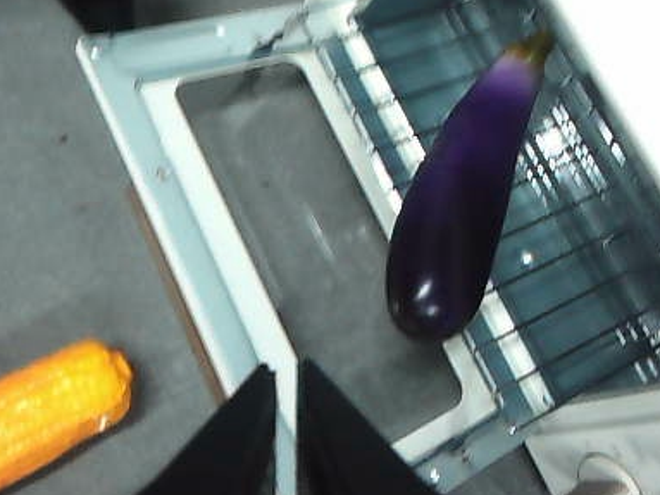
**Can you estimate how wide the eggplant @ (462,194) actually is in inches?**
1.9 in

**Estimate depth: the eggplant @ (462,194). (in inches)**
15.0 in

